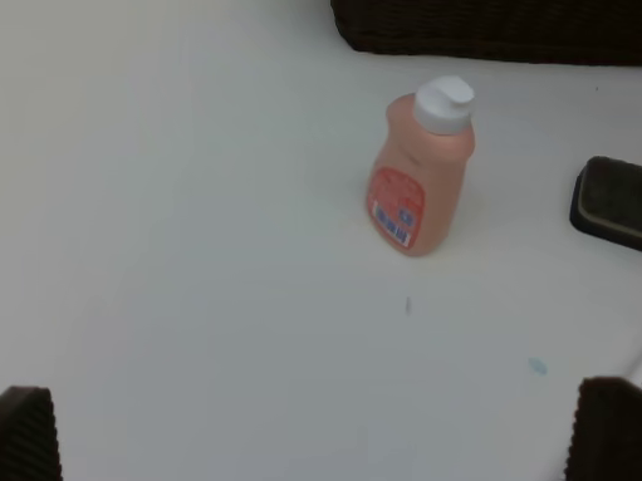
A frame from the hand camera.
### Which way must you shift to be aligned with the pink bottle: left or right?
right

### Left or right of the gripper: the eraser?
right

